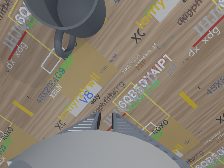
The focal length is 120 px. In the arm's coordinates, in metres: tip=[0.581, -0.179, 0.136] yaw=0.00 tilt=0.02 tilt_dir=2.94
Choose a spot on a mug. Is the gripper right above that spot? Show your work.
Mug: at (69, 18)
Where the gripper would land: (110, 84)
Error right in the image: about -0.075 m
Error up in the image: about 0.122 m
Image right, in the arm's axes = (cos(yaw), sin(yaw)) = (cos(0.00), sin(0.00)) = (1.000, 0.000)
Image up, in the arm's axes = (-sin(yaw), cos(yaw)) = (0.000, 1.000)
Move = error right * image right + error up * image up = -0.075 * (1.000, 0.000) + 0.122 * (0.000, 1.000) = (-0.075, 0.122) m
New position = tip + move = (0.581, -0.179) + (-0.075, 0.122) = (0.506, -0.057) m
Length of the move = sqrt((-0.075)^2 + 0.122^2) = 0.143 m
Lined up (within 0.02 m)? 0.143 >= 0.02, so no
